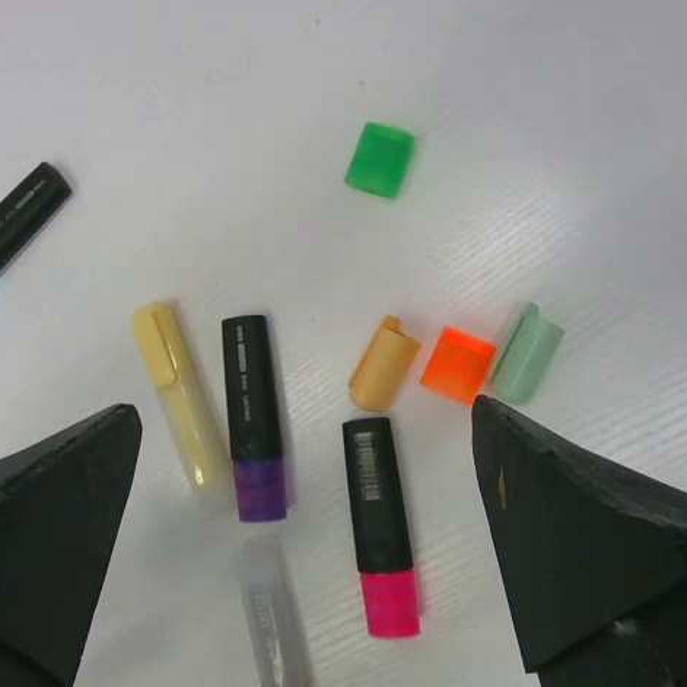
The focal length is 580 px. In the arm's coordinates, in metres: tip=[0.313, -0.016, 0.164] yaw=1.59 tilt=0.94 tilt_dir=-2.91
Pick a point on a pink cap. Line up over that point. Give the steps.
Pink cap: at (390, 592)
Where the gripper would land: (387, 391)
Error right in the picture ≈ -0.001 m
Error up in the picture ≈ -0.095 m
Picture right, in the arm's axes = (cos(yaw), sin(yaw)) = (cos(1.59), sin(1.59)) = (-0.019, 1.000)
Picture up, in the arm's axes = (-sin(yaw), cos(yaw)) = (-1.000, -0.019)
Move = error right * picture right + error up * picture up = -0.001 * (-0.019, 1.000) + (-0.095) * (-1.000, -0.019) = (0.095, 0.001) m
Target = tip + move = (0.313, -0.016) + (0.095, 0.001) = (0.408, -0.015) m
Length of the move = sqrt(0.095^2 + 0.001^2) = 0.095 m
Lined up before the move (within 0.02 m)? 0.095 >= 0.02, so no
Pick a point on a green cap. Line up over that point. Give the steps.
Green cap: at (381, 161)
Where the gripper would land: (387, 391)
Error right in the picture ≈ -0.001 m
Error up in the picture ≈ 0.109 m
Picture right, in the arm's axes = (cos(yaw), sin(yaw)) = (cos(1.59), sin(1.59)) = (-0.019, 1.000)
Picture up, in the arm's axes = (-sin(yaw), cos(yaw)) = (-1.000, -0.019)
Move = error right * picture right + error up * picture up = -0.001 * (-0.019, 1.000) + 0.109 * (-1.000, -0.019) = (-0.109, -0.003) m
Target = tip + move = (0.313, -0.016) + (-0.109, -0.003) = (0.204, -0.019) m
Length of the move = sqrt((-0.109)^2 + (-0.003)^2) = 0.109 m
Lined up before the move (within 0.02 m)? 0.109 >= 0.02, so no
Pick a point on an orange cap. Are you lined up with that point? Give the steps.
Orange cap: at (461, 358)
Where the gripper would land: (387, 391)
Error right in the picture ≈ 0.034 m
Error up in the picture ≈ 0.015 m
Picture right, in the arm's axes = (cos(yaw), sin(yaw)) = (cos(1.59), sin(1.59)) = (-0.019, 1.000)
Picture up, in the arm's axes = (-sin(yaw), cos(yaw)) = (-1.000, -0.019)
Move = error right * picture right + error up * picture up = 0.034 * (-0.019, 1.000) + 0.015 * (-1.000, -0.019) = (-0.016, 0.034) m
Target = tip + move = (0.313, -0.016) + (-0.016, 0.034) = (0.297, 0.018) m
Length of the move = sqrt((-0.016)^2 + 0.034^2) = 0.038 m
Lined up (within 0.02 m)? 0.038 >= 0.02, so no
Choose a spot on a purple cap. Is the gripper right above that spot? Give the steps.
Purple cap: at (260, 496)
Where the gripper would land: (387, 391)
Error right in the picture ≈ -0.066 m
Error up in the picture ≈ -0.053 m
Picture right, in the arm's axes = (cos(yaw), sin(yaw)) = (cos(1.59), sin(1.59)) = (-0.019, 1.000)
Picture up, in the arm's axes = (-sin(yaw), cos(yaw)) = (-1.000, -0.019)
Move = error right * picture right + error up * picture up = -0.066 * (-0.019, 1.000) + (-0.053) * (-1.000, -0.019) = (0.054, -0.065) m
Target = tip + move = (0.313, -0.016) + (0.054, -0.065) = (0.367, -0.081) m
Length of the move = sqrt(0.054^2 + (-0.065)^2) = 0.085 m
Lined up (within 0.02 m)? 0.085 >= 0.02, so no
